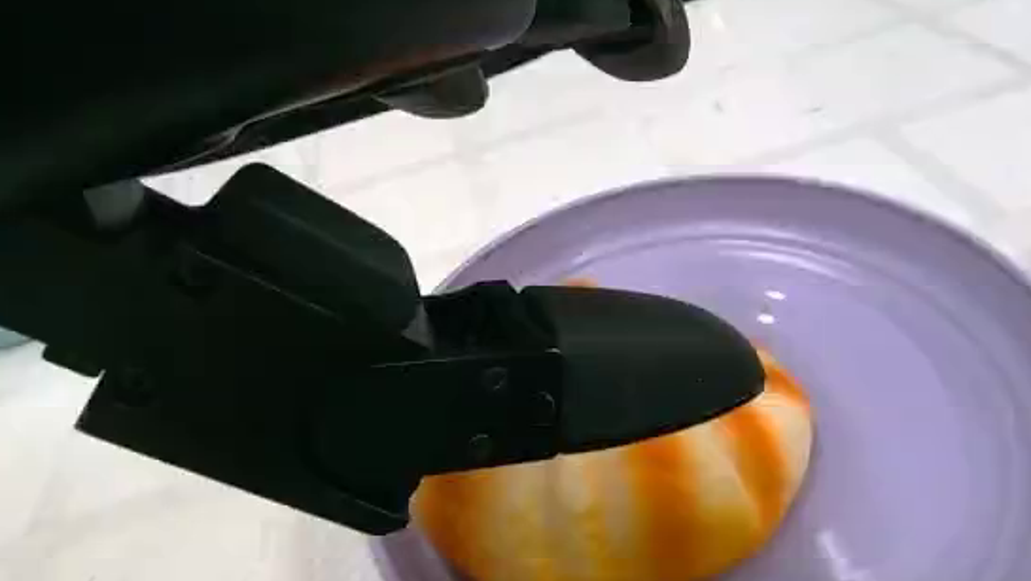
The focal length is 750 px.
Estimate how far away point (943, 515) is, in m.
0.187
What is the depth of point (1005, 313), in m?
0.220
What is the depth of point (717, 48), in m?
0.456
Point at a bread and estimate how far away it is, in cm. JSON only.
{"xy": [632, 498], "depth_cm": 17.3}
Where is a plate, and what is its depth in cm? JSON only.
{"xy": [954, 398], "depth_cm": 21.3}
